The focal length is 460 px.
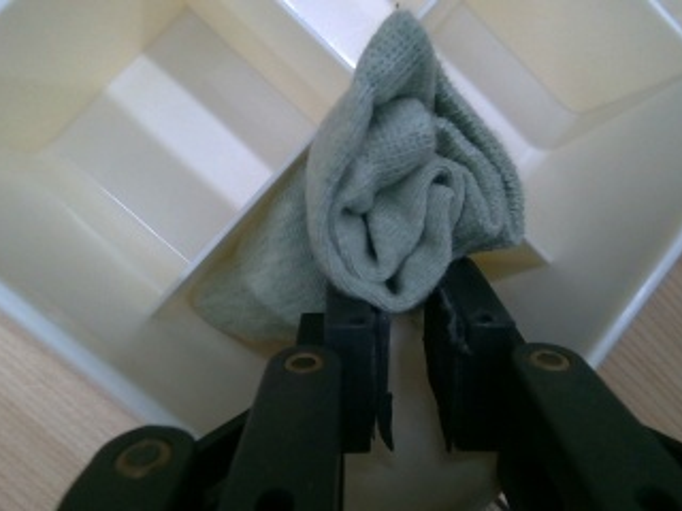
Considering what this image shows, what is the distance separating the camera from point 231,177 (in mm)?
139

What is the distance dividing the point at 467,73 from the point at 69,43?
0.365 ft

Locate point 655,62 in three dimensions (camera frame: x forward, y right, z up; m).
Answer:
(0.116, 0.081, 0.050)

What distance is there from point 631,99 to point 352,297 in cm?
10.7

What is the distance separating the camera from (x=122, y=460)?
55 millimetres

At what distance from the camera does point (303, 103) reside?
141mm

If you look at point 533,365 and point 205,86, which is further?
point 205,86

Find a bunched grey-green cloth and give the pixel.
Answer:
(408, 192)

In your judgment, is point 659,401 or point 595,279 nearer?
point 595,279

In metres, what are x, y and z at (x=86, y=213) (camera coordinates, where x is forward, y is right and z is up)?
(0.134, -0.073, 0.012)

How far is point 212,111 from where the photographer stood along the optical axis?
13.8 centimetres

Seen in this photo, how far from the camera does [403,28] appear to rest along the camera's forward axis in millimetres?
72

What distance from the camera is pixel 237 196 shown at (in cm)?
14.0

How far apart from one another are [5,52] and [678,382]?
0.217m

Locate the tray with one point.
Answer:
(35, 277)

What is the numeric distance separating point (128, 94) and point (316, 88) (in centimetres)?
5.4

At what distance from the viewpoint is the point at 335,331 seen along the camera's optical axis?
0.073 m

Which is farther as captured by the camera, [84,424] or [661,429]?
[661,429]

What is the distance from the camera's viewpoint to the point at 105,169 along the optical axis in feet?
0.442
